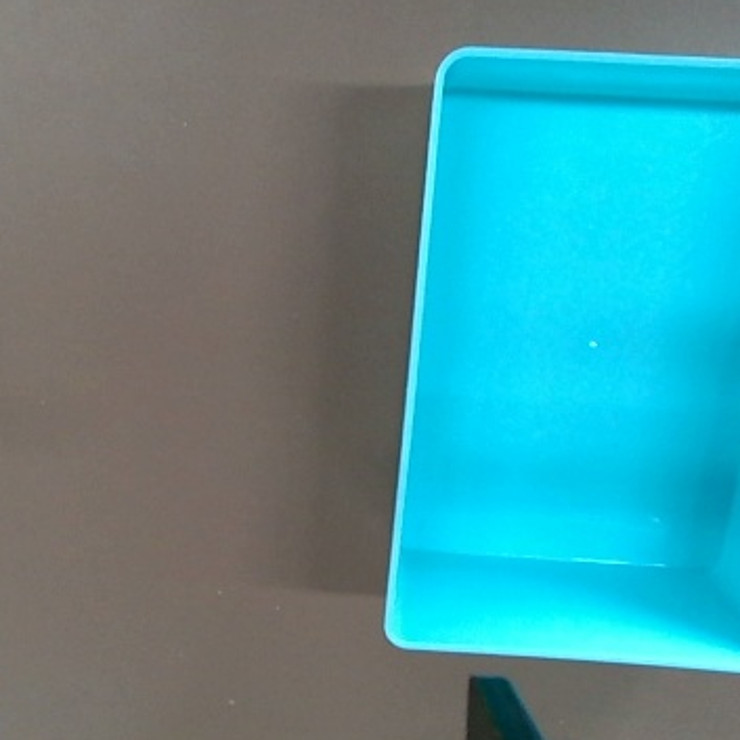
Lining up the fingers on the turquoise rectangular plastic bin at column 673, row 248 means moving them 244 millimeters to the right and 112 millimeters up.
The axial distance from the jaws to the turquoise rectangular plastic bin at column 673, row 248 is 334 millimeters.
